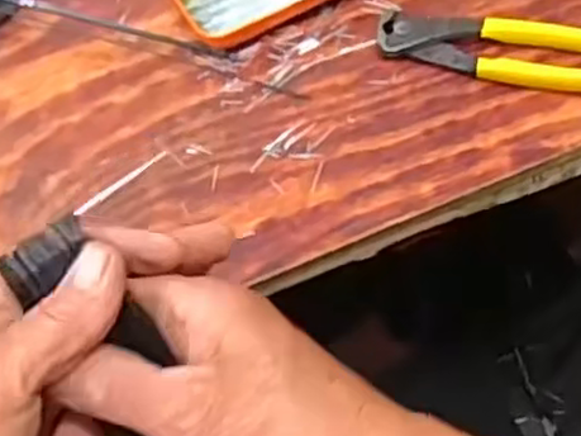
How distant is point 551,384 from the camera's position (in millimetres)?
1153

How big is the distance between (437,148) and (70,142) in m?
0.205

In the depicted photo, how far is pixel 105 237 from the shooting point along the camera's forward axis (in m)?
0.333

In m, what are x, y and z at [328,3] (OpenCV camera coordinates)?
(0.025, -0.133, 0.529)

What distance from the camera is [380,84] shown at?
0.495 metres

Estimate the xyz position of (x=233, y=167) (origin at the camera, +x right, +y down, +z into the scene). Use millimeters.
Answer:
(-28, -28, 483)

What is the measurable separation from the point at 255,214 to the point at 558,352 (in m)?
0.814

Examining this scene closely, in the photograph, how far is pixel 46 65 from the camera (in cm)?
54.2

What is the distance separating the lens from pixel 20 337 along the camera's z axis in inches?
11.89

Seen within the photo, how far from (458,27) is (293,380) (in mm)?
280

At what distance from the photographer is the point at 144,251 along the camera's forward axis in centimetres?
33.6

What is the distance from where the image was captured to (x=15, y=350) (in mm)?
298

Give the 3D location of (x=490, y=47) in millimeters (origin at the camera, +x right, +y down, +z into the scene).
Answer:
(121, -103, 496)

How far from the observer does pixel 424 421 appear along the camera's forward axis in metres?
0.308

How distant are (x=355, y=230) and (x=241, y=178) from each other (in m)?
0.071

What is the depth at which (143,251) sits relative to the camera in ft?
1.104
